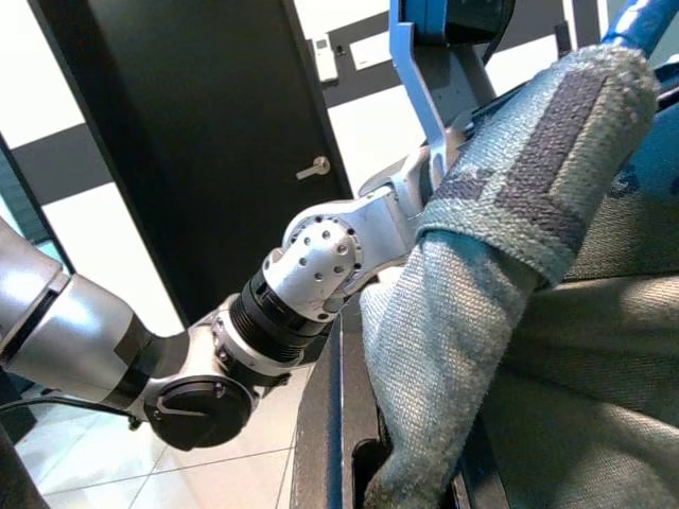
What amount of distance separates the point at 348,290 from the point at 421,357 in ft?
0.686

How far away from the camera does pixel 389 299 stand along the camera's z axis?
0.070m

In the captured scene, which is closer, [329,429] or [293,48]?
[329,429]

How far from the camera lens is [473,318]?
6.1cm

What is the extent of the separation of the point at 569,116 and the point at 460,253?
0.026 meters

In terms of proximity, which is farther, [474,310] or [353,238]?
[353,238]

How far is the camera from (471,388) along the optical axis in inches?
2.41

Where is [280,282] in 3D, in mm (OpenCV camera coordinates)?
(-36, 22, 271)

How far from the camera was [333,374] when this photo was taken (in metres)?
0.071

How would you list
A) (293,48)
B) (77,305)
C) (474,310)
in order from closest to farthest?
(474,310)
(77,305)
(293,48)

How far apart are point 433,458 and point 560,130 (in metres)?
0.051

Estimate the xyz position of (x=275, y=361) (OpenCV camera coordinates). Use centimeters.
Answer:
(-4.2, 7.7, 29.0)

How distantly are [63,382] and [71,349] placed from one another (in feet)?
0.078

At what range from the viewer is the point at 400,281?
0.228 feet

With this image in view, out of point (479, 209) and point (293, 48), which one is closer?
point (479, 209)

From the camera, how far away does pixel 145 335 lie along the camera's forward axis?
0.286 m

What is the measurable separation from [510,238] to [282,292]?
0.219m

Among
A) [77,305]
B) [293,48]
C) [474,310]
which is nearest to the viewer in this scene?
[474,310]

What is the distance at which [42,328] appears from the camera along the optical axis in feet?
0.790

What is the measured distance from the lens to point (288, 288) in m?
0.269

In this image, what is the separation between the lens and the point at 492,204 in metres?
0.064

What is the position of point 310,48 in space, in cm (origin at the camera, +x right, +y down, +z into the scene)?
(-7.2, -53.0, 113.2)

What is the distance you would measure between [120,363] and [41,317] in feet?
0.169
